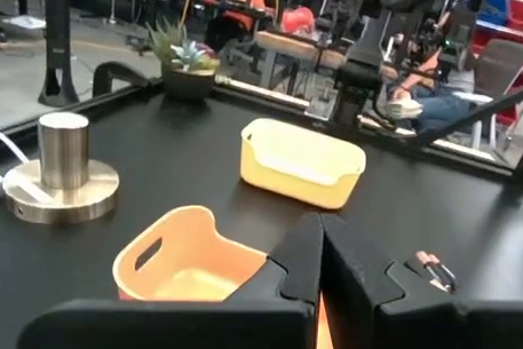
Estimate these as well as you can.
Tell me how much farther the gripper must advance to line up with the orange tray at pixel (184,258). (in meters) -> 0.156 m
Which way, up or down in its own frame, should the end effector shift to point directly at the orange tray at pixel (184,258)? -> Down
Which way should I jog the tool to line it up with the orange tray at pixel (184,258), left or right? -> Left
